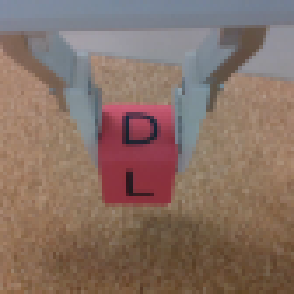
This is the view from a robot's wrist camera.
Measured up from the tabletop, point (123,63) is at 0 mm.
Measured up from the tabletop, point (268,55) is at 18 mm.
